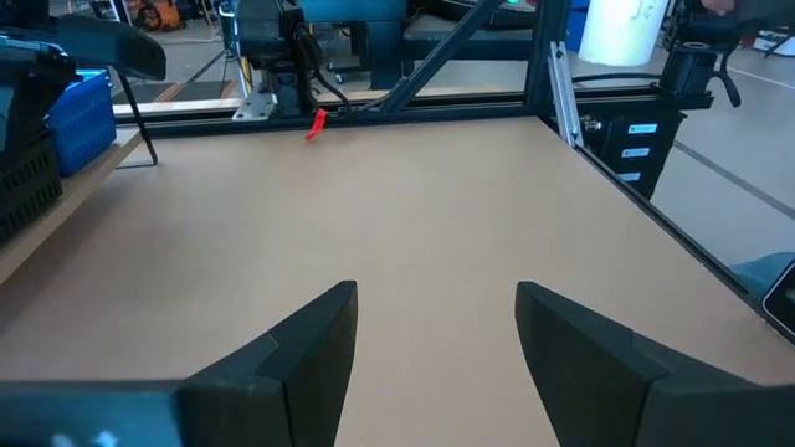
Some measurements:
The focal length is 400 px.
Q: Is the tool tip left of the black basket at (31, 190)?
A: No.
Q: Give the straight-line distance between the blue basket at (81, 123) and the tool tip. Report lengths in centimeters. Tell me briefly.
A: Around 42.9 cm, I'd say.
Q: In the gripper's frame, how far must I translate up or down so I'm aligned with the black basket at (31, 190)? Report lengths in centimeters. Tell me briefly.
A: Go 2.4 cm down.
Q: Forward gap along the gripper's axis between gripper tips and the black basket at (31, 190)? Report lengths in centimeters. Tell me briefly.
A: 20.7 cm along the approach axis.
